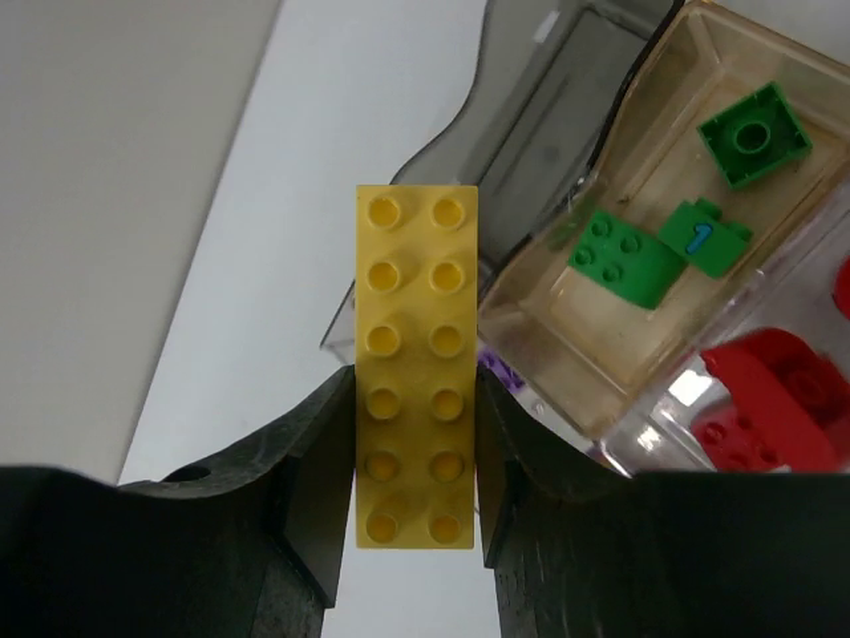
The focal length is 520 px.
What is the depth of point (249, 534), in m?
0.061
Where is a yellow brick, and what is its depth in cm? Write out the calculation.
Pixel: (417, 231)
Endpoints: (415, 186), (415, 548)
Size in pixels = 548 - 186 = 362 px
Physical size: about 9.7 cm
Depth = focal length * physical size / size in pixels = 520 * 9.7 / 362 = 13.9 cm
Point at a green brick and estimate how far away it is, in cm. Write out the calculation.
Pixel: (712, 245)
Endpoints: (673, 213), (738, 259)
Size in pixels = sqrt((738 - 673)^2 + (259 - 213)^2) = 80 px
Physical size: about 3.2 cm
Depth = focal length * physical size / size in pixels = 520 * 3.2 / 80 = 20.8 cm
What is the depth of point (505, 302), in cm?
27.7
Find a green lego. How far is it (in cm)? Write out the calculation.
Pixel: (757, 136)
Endpoints: (735, 104), (774, 169)
Size in pixels = sqrt((774 - 735)^2 + (169 - 104)^2) = 76 px
Physical size: about 3.2 cm
Depth = focal length * physical size / size in pixels = 520 * 3.2 / 76 = 21.9 cm
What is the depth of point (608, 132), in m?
0.221
